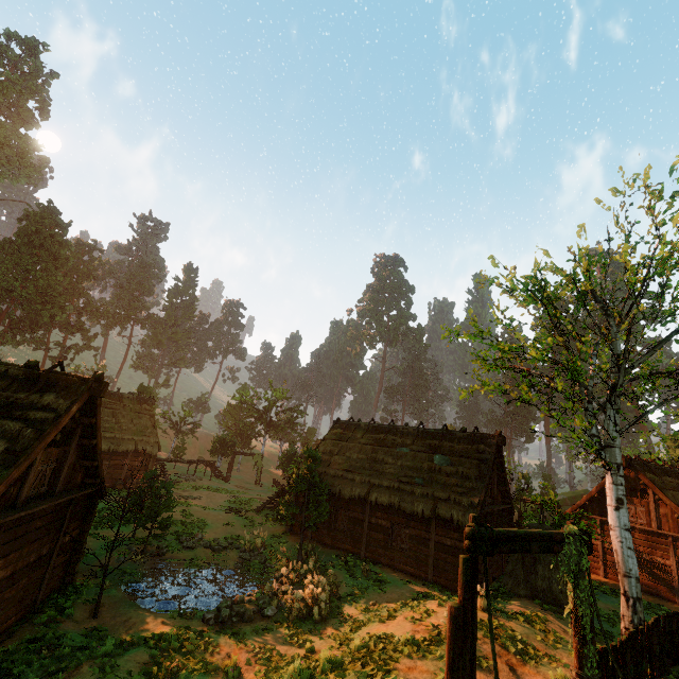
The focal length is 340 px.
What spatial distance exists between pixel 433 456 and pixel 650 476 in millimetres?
14807

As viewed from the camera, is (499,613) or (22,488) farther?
(499,613)

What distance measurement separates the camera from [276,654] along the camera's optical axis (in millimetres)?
10922

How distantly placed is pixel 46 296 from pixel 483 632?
191ft

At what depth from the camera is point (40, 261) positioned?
1758 inches

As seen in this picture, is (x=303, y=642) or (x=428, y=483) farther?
(x=428, y=483)

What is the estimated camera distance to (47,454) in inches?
438

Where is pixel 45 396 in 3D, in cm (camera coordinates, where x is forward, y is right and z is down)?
(1087, -942, 182)

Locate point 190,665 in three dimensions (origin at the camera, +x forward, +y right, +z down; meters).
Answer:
(9.66, -4.24, 9.29)

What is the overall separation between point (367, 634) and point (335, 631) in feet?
7.96

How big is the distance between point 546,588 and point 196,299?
7184 cm

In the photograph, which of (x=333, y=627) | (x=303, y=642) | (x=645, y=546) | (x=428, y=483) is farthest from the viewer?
(x=645, y=546)

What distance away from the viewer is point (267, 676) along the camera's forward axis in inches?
381

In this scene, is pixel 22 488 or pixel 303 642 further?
pixel 303 642

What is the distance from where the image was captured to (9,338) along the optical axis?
46.8 metres

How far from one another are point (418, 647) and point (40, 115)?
85693 mm

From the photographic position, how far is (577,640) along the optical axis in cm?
714

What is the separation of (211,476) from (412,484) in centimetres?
2701

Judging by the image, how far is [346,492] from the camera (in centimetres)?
2081

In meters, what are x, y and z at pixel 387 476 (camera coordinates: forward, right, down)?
(20.75, 2.95, 8.40)

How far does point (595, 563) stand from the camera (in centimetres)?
2353

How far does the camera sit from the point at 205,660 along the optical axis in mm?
10148

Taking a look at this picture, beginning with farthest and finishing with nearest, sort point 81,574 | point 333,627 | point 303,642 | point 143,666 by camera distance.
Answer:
point 81,574 → point 333,627 → point 303,642 → point 143,666
